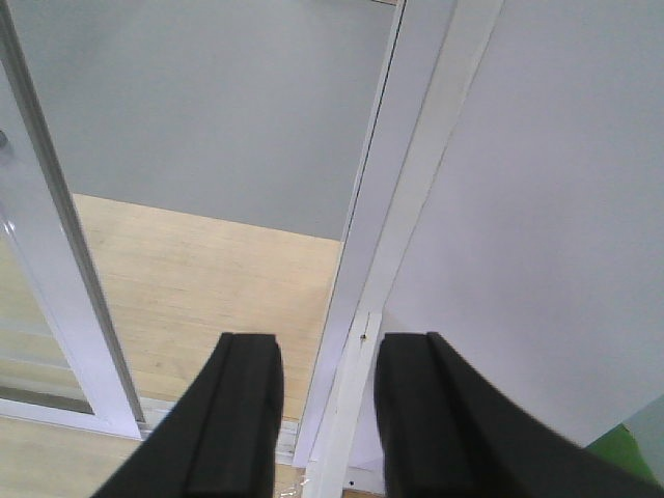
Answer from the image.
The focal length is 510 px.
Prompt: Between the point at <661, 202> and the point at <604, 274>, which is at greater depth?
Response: The point at <604, 274>.

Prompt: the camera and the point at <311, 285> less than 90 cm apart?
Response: No.

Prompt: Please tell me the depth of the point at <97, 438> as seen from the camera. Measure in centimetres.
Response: About 100.4 cm.

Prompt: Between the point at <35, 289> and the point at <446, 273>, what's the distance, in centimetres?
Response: About 51.6 cm.

